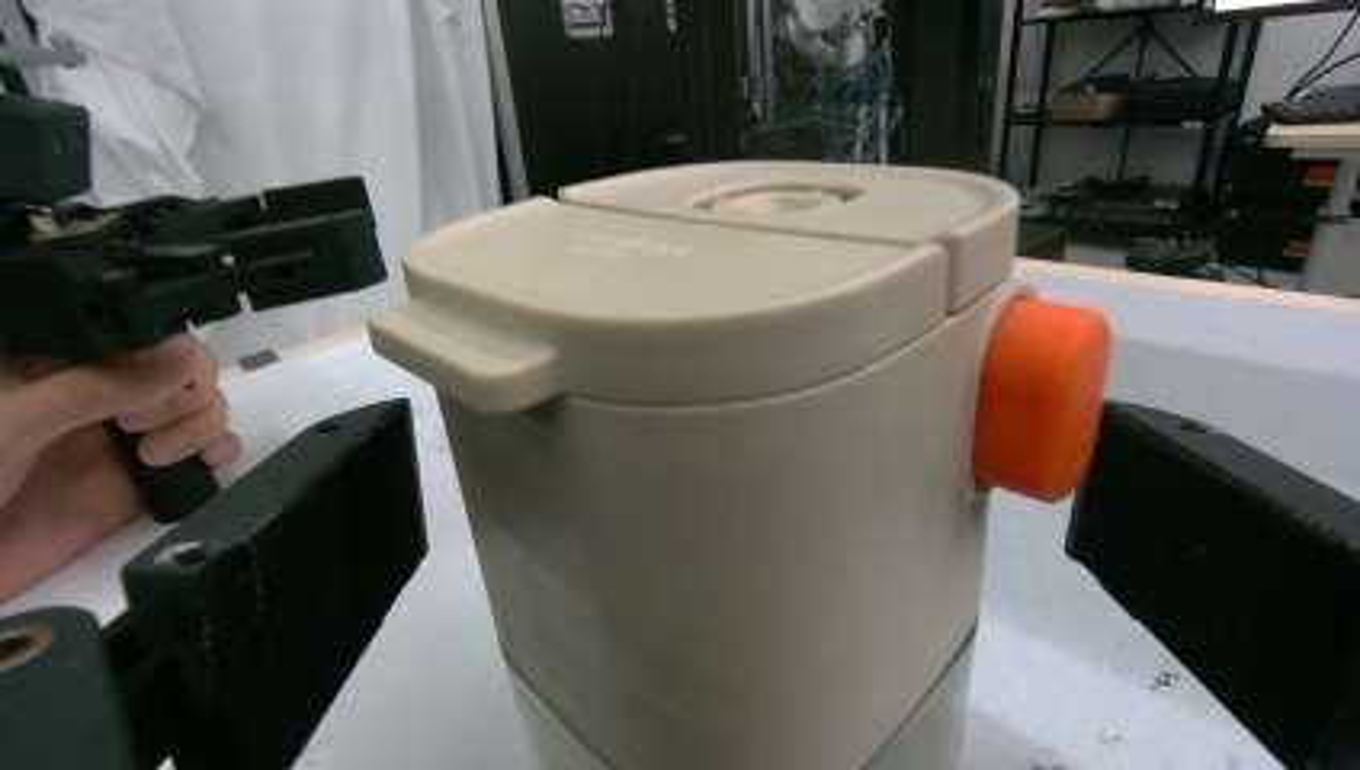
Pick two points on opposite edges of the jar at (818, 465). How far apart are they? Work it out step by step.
Actual size ≈ 5.6 cm
Opposite edges: (457, 465), (1085, 465)
Apparent size = 1085 − 457 = 628 px
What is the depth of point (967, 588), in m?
0.069
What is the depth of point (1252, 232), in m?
2.103
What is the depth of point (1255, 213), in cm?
208.8
